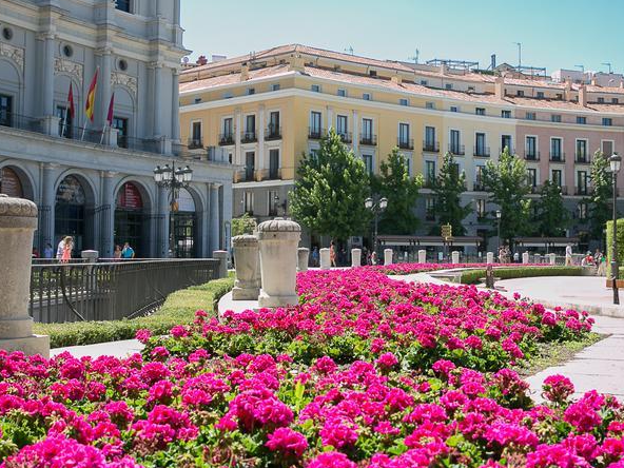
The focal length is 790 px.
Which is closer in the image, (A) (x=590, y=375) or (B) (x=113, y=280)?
(A) (x=590, y=375)

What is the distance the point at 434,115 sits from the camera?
65550 mm

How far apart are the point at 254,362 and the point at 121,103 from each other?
39935mm

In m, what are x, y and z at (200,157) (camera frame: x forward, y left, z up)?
(45.42, 6.29, 4.36)

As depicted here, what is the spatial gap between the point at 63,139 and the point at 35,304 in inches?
987

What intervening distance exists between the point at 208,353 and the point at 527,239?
5996cm

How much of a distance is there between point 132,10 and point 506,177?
33125mm

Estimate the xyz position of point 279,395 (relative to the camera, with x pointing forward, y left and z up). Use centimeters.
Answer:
(495, 19, -100)

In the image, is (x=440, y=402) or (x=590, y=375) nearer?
(x=440, y=402)

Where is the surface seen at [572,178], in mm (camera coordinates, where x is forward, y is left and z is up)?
(71570, -24086, 5100)

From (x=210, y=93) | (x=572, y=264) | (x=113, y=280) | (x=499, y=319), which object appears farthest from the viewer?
(x=210, y=93)

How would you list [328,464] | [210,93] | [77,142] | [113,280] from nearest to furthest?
[328,464] → [113,280] → [77,142] → [210,93]

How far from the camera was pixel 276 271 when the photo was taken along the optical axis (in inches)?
490

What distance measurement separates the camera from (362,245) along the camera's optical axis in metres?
58.3

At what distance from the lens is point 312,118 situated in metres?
58.8

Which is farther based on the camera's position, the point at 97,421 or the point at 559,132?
the point at 559,132

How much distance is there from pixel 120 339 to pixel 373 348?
482cm

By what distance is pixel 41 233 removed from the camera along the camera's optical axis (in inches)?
1412

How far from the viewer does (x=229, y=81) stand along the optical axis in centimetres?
6245

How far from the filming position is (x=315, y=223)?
5392cm

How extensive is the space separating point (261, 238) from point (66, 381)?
24.0ft

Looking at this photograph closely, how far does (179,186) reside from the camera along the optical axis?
3345cm

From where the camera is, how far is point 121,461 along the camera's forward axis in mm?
3278
